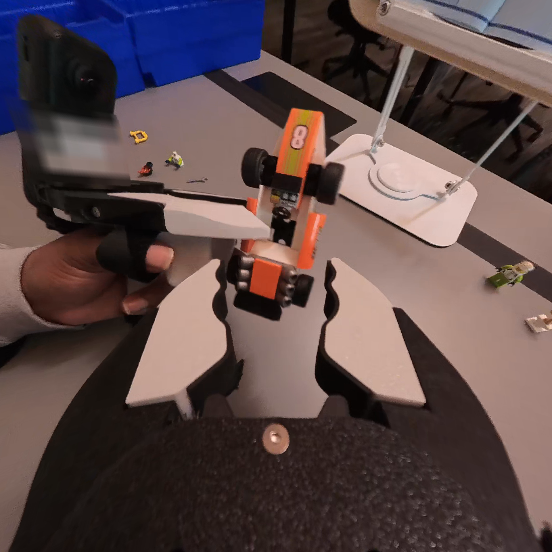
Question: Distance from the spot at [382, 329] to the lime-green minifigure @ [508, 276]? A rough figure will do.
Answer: 12 inches

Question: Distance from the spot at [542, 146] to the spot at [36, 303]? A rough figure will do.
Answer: 112 inches

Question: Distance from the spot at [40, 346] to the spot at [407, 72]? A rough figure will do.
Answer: 127 inches

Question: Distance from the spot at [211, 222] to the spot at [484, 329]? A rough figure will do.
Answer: 12 inches

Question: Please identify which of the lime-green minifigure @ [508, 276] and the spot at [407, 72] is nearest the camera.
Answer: the lime-green minifigure @ [508, 276]

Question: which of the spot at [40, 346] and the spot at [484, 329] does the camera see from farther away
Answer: the spot at [484, 329]

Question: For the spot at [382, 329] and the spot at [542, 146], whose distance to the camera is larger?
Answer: the spot at [542, 146]

